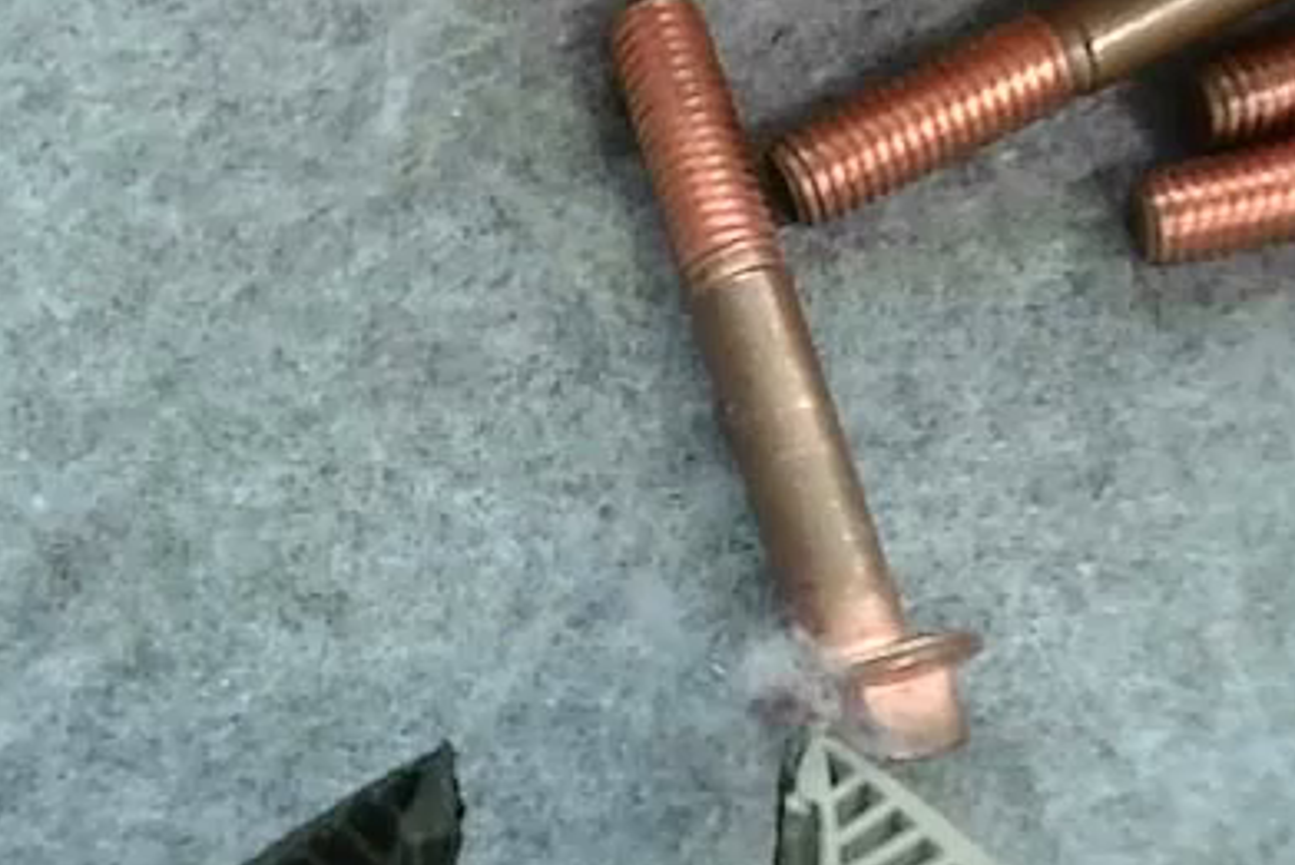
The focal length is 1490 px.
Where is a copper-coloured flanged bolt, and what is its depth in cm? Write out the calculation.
Location: (779, 415)
Edge pixels: (618, 22), (936, 751)
Apparent size = √((936 − 618)² + (751 − 22)²) = 795 px
True size ≈ 7.4 cm
Distance from the camera = focal length × true size / apparent size = 1490 × 7.4 / 795 = 13.9 cm
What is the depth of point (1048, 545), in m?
0.141
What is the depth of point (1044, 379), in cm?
14.3
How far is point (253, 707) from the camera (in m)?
0.141
